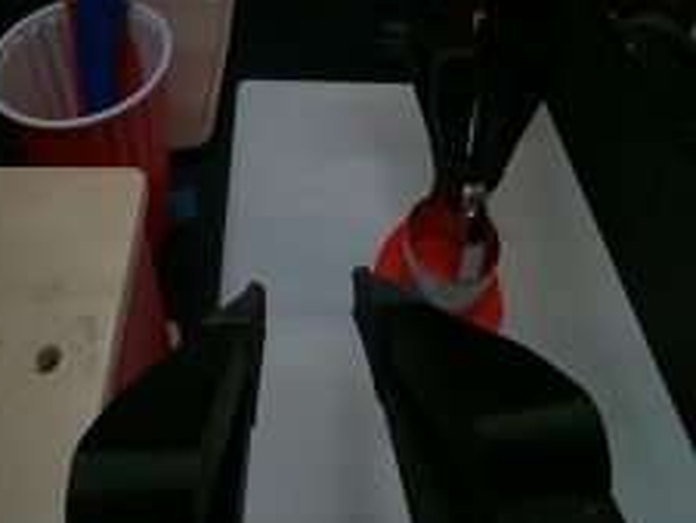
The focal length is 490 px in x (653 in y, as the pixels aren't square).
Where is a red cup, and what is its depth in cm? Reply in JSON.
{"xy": [29, 72], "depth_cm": 27.8}
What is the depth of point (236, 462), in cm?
11.1
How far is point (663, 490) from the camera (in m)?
0.247
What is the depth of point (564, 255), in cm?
32.7
